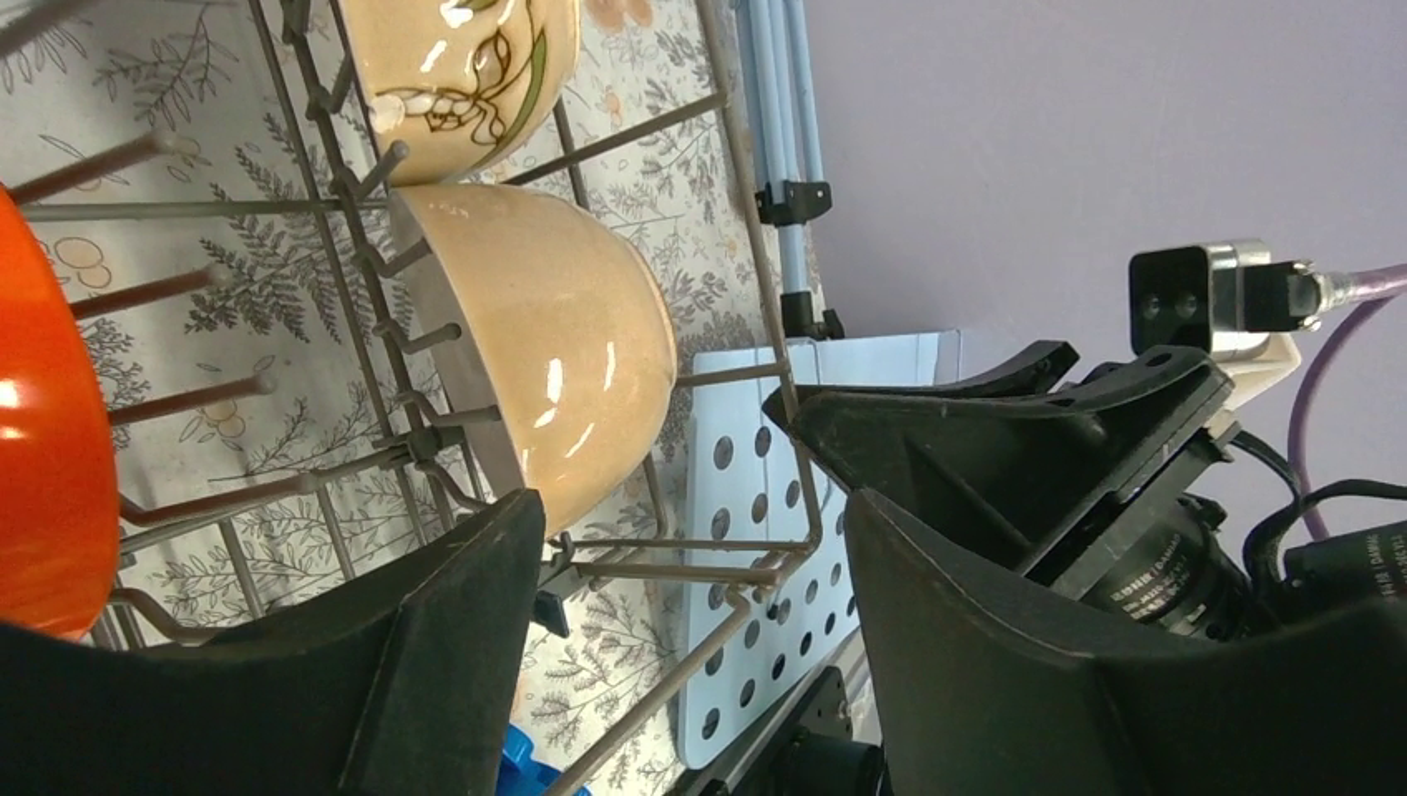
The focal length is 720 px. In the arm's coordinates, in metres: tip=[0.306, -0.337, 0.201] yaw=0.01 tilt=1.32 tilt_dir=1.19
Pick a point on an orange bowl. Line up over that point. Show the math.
Orange bowl: at (55, 435)
Going straight down, the gripper lands at: (262, 527)
Error right in the image ≈ -0.089 m
Error up in the image ≈ 0.004 m
Image right, in the arm's axes = (cos(yaw), sin(yaw)) = (cos(0.01), sin(0.01)) = (1.000, 0.010)
Image up, in the arm's axes = (-sin(yaw), cos(yaw)) = (-0.010, 1.000)
Move = error right × image right + error up × image up = -0.089 × (1.000, 0.010) + 0.004 × (-0.010, 1.000) = (-0.089, 0.003) m
Target = tip + move = (0.306, -0.337) + (-0.089, 0.003) = (0.217, -0.334) m
Distance to move = √((-0.089)² + 0.003²) = 0.089 m
Lined up before the move (within 0.02 m)? 0.089 ≥ 0.02, so no
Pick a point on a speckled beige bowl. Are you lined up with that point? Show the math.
Speckled beige bowl: at (535, 277)
Going straight down, the gripper lands at: (262, 527)
Error right in the image ≈ -0.003 m
Error up in the image ≈ 0.059 m
Image right, in the arm's axes = (cos(yaw), sin(yaw)) = (cos(0.01), sin(0.01)) = (1.000, 0.010)
Image up, in the arm's axes = (-sin(yaw), cos(yaw)) = (-0.010, 1.000)
Move = error right × image right + error up × image up = -0.003 × (1.000, 0.010) + 0.059 × (-0.010, 1.000) = (-0.004, 0.059) m
Target = tip + move = (0.306, -0.337) + (-0.004, 0.059) = (0.302, -0.278) m
Distance to move = √((-0.004)² + 0.059²) = 0.059 m
Lined up (within 0.02 m)? 0.059 ≥ 0.02, so no
